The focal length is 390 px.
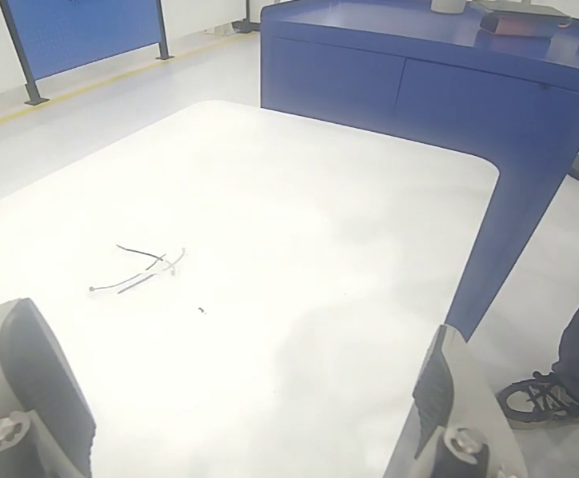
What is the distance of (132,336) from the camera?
0.34m

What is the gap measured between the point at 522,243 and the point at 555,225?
1.31 m

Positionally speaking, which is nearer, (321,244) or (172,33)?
(321,244)

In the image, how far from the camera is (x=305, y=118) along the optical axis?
811mm

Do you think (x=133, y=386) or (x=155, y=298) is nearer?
(x=133, y=386)

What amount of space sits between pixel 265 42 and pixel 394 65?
0.883ft

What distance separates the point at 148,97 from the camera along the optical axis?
303.1 centimetres

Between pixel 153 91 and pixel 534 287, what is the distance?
2.93 metres

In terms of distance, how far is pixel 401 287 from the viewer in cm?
41.8

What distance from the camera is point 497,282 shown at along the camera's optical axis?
835mm

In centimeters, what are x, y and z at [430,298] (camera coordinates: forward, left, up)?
(40.8, -14.7, -6.2)

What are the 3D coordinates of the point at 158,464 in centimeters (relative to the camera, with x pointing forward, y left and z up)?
(24.5, 9.4, -16.1)

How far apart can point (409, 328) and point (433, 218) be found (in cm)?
20.8

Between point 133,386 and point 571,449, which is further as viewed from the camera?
point 571,449

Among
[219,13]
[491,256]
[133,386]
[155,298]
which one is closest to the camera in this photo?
[133,386]

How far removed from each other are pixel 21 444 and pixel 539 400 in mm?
1203

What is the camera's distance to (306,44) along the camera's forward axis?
0.82 m

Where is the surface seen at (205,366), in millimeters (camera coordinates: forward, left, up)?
(319, 73, -111)

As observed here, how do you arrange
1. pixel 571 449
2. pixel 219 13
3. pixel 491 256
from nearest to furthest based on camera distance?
pixel 491 256 → pixel 571 449 → pixel 219 13

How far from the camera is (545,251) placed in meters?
1.68

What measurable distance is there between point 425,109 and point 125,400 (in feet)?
2.31

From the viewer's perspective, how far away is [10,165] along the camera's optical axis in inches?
83.42

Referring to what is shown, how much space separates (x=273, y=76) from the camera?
0.87 m
